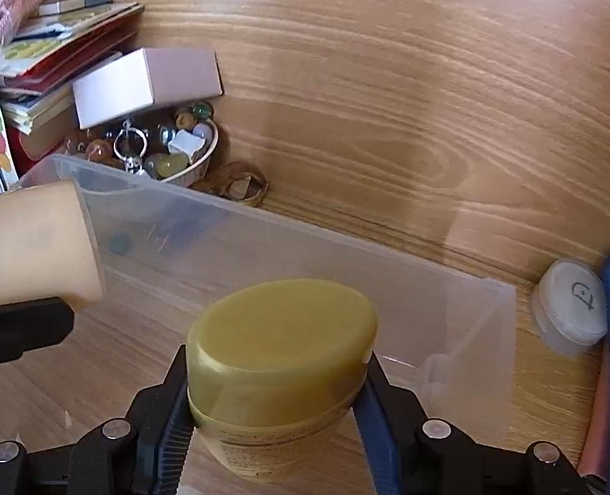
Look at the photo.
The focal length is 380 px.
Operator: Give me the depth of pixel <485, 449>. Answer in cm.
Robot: 7.0 centimetres
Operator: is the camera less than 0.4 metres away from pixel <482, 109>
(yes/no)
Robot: Yes
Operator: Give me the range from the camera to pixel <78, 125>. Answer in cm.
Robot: 22.5 centimetres
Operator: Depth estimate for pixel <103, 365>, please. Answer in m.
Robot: 0.180 metres
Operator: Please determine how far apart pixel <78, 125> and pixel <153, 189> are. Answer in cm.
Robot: 11.5 centimetres
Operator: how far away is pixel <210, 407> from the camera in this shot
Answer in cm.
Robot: 8.0 centimetres
